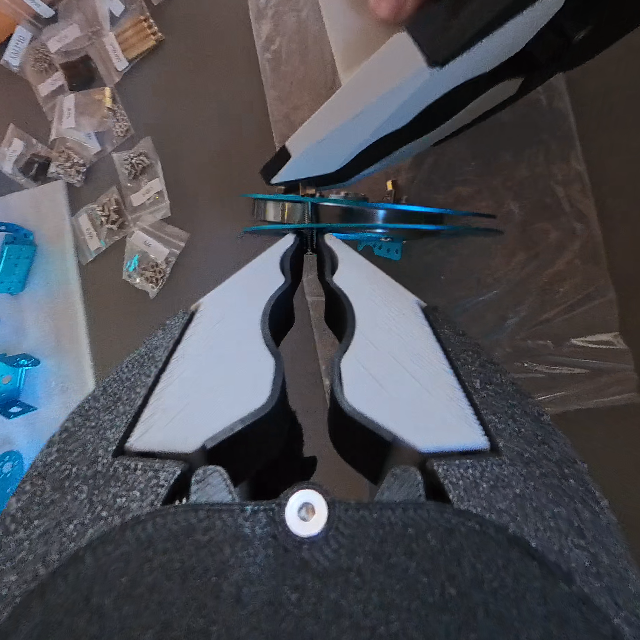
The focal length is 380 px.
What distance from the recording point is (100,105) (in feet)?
0.877

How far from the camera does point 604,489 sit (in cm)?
23.1

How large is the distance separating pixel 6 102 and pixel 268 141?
252mm

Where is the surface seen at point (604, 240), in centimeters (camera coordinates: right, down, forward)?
(15.7, -4.6, 20.8)

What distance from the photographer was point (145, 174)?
274 mm

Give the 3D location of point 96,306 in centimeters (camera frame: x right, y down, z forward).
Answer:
(-18.3, -1.5, 30.3)

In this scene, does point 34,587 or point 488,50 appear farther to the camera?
point 488,50

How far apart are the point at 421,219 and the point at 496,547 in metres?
0.105

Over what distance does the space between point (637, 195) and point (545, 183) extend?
45 mm

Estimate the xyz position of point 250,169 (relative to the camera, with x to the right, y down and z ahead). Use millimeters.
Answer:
(-50, -108, 252)

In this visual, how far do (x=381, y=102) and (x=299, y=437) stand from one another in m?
0.225

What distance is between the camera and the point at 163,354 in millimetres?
82

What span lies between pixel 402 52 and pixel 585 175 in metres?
0.166

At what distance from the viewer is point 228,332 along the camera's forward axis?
87 millimetres

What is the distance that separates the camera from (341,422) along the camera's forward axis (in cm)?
7.7

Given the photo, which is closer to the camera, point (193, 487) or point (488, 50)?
point (193, 487)

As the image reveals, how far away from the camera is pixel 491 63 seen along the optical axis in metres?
0.107

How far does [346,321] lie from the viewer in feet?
0.324

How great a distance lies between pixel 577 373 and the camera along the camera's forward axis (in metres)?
0.223
